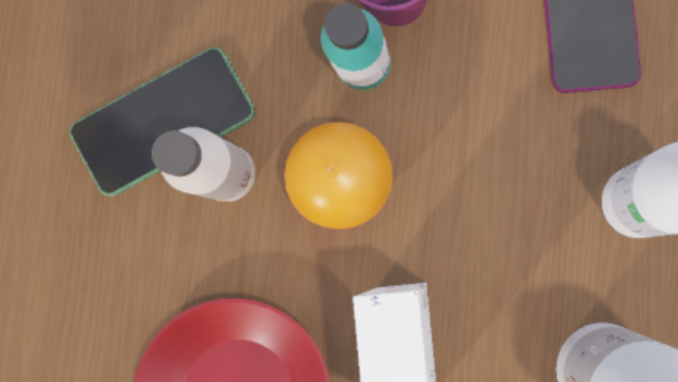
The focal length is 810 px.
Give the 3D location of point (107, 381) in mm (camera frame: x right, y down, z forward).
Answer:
(-187, 156, 693)

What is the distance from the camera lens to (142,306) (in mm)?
694

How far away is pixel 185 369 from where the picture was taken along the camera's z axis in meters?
0.679

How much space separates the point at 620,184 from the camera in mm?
581

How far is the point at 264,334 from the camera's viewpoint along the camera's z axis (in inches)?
26.36

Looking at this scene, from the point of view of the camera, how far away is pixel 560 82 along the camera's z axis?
65.4 cm

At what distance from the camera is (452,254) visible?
2.173 ft

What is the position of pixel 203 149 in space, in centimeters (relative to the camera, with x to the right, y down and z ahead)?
(-9.3, -2.9, 58.4)

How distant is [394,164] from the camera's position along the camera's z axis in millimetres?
675

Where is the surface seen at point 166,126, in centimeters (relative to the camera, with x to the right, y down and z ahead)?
(-13.9, -5.3, 69.6)

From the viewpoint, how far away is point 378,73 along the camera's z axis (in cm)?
65.1

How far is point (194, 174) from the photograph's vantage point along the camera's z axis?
58.3 centimetres
